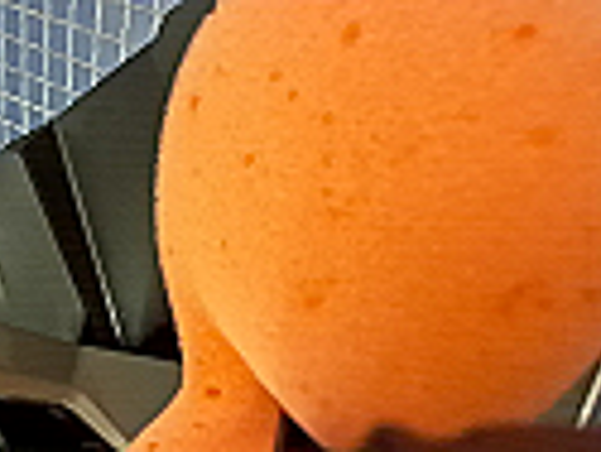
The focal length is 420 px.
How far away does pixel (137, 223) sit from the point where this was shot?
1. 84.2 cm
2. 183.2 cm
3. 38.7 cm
3. 38.7 cm
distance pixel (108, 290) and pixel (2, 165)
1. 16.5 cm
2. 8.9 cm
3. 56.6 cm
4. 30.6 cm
1. 16.5 cm
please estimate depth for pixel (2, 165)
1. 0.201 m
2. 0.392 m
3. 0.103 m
2. 0.392 m
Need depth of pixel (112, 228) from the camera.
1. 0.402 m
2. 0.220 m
1. 0.402 m
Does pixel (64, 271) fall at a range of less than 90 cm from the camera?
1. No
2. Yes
2. Yes
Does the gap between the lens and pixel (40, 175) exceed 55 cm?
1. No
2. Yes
1. No
